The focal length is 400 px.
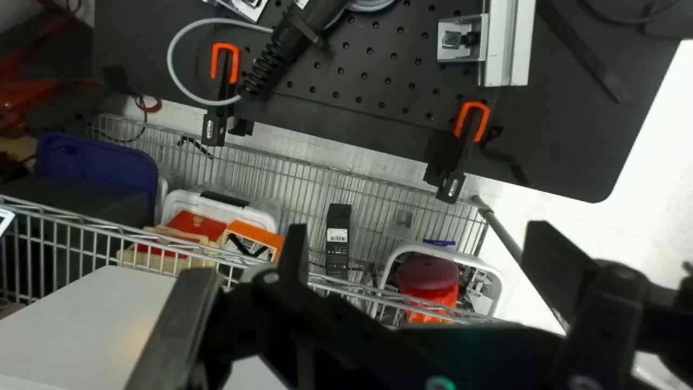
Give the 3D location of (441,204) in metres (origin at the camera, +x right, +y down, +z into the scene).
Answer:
(0.262, 0.022, 1.110)

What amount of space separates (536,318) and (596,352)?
4.085ft

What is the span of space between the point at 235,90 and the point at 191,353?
0.40m

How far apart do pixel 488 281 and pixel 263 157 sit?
2.267 feet

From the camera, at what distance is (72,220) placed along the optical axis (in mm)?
550

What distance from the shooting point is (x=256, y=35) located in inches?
16.98

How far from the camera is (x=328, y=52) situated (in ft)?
1.37

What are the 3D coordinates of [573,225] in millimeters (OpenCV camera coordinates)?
(647, 83, 1139)

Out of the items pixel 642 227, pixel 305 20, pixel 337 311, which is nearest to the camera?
pixel 337 311

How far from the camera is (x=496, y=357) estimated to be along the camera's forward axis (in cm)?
8.7

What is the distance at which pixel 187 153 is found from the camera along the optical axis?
45.46 inches

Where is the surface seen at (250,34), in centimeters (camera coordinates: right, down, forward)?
(-10.6, -17.6, 43.3)

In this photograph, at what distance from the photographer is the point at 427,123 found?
42.0 cm

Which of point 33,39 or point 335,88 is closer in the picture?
point 335,88

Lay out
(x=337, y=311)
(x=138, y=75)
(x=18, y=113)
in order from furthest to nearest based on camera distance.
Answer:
(x=18, y=113) → (x=138, y=75) → (x=337, y=311)

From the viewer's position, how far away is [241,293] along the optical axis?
115 millimetres

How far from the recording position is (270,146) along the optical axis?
1130mm

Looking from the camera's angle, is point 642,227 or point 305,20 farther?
point 642,227

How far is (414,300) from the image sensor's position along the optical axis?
537mm

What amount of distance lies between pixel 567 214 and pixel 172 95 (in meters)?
1.08

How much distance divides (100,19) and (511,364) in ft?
1.80

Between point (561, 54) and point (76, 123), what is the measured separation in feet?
3.82

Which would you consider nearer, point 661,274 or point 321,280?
point 321,280
